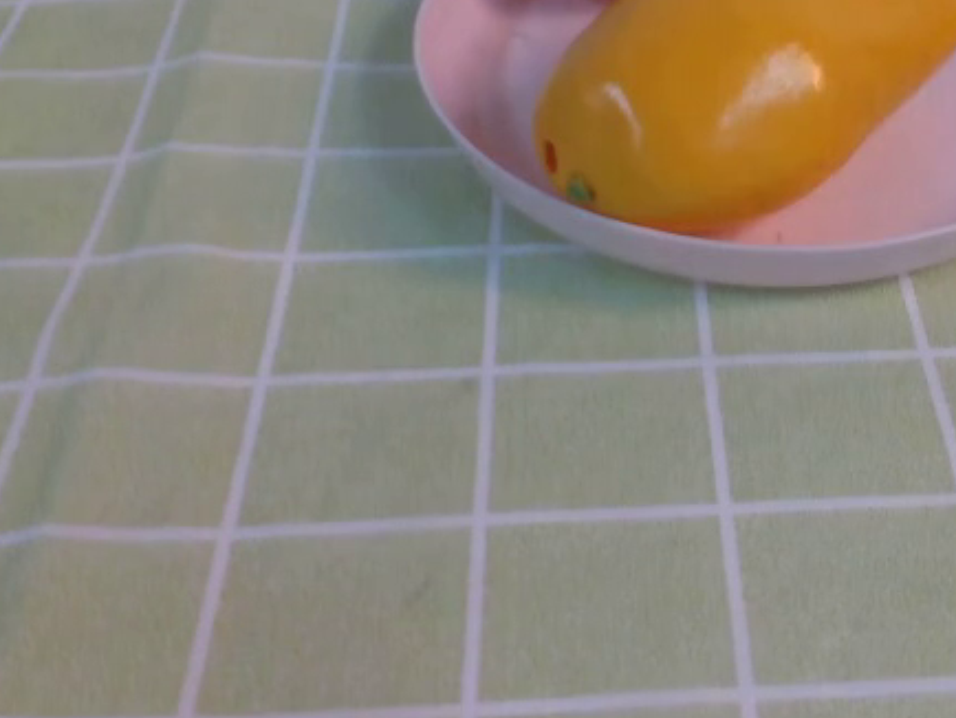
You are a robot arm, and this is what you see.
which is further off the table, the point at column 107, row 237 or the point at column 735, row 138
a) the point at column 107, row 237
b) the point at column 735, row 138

b

